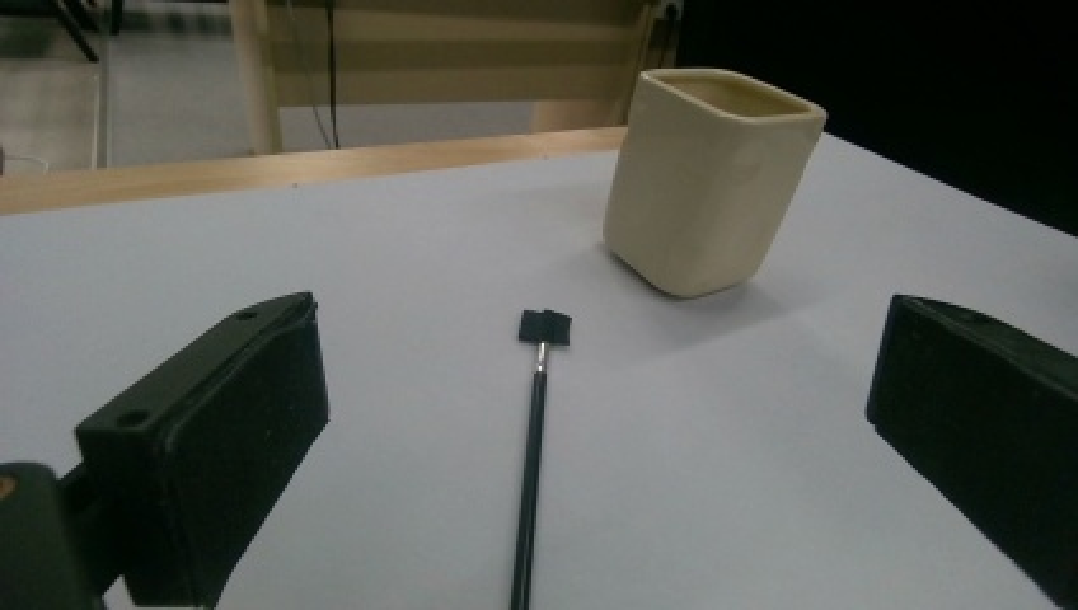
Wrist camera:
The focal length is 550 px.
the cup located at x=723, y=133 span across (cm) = 9.5
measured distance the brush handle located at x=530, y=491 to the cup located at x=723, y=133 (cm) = 18.2
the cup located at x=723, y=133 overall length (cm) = 13.5
